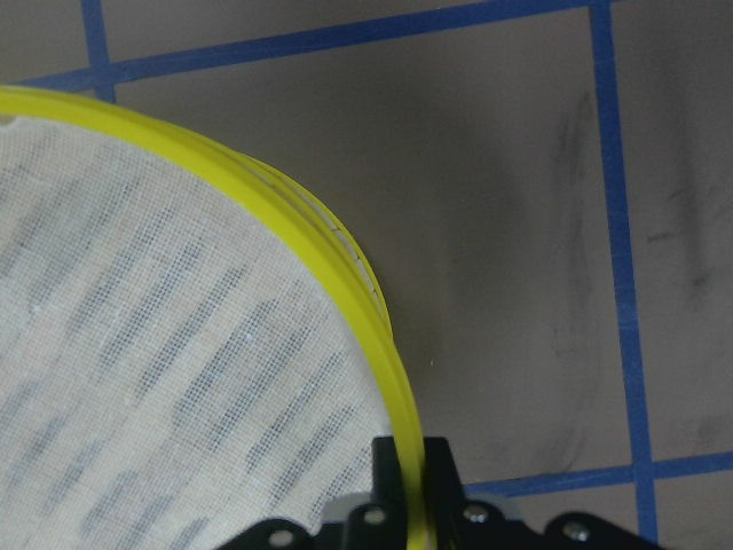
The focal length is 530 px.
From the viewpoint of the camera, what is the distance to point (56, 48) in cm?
25.8

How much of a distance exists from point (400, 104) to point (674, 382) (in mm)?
195

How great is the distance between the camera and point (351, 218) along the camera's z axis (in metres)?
0.26

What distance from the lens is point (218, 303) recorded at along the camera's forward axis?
0.16 metres

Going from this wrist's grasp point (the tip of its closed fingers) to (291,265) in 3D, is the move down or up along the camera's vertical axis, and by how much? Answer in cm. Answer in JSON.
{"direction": "up", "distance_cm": 6.2}

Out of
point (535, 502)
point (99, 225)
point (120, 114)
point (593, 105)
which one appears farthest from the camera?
point (535, 502)

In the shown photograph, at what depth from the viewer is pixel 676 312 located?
0.26 meters

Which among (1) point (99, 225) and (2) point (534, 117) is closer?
(1) point (99, 225)

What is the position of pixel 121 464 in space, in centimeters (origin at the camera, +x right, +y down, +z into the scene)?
(-8.0, 6.2, 16.8)

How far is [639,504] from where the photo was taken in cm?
27.4

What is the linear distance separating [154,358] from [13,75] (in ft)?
0.63

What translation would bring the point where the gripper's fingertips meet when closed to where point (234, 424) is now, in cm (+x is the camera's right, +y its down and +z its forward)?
(-5.4, -1.2, 0.6)

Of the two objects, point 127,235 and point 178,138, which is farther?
point 127,235

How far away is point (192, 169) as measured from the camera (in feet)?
0.41

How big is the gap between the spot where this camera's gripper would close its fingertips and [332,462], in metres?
0.02

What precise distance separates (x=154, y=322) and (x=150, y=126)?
0.07 metres

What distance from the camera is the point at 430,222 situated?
0.858ft

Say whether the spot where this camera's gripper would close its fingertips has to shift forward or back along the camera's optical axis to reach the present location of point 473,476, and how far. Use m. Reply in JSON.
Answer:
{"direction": "forward", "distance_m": 0.115}

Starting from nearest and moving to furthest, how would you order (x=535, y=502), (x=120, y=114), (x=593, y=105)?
(x=120, y=114), (x=593, y=105), (x=535, y=502)

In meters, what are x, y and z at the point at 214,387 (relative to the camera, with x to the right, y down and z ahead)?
(-0.049, 0.036, 0.164)

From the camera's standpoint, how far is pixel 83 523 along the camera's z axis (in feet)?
0.56

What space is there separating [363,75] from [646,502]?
0.854ft

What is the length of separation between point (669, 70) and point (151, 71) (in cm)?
24.9

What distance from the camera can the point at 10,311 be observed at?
16.0 cm

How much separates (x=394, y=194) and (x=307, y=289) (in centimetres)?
11.7

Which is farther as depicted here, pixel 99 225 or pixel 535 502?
pixel 535 502

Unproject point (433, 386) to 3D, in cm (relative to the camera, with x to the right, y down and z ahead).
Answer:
(3.1, 5.9, 27.1)
